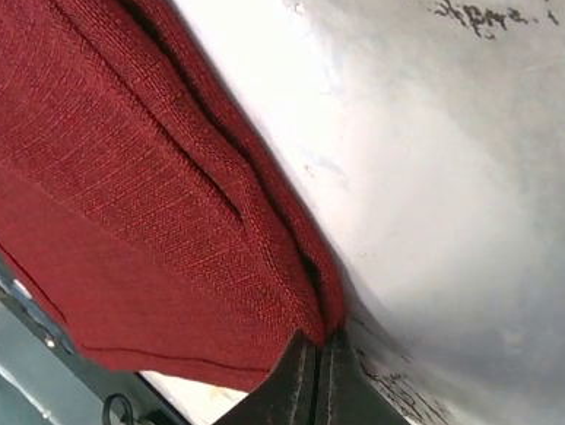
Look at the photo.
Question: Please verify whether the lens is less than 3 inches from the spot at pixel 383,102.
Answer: Nope

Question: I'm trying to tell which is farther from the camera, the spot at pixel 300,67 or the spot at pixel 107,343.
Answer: spot at pixel 107,343

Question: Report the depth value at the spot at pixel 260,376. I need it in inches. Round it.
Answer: 7

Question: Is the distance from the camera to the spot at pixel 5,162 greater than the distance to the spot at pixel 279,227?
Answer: Yep

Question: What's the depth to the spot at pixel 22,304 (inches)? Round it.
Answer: 16

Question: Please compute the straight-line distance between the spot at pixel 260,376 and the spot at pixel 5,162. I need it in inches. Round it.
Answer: 5

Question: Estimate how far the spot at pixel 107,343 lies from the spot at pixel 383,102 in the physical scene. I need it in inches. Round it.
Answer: 9

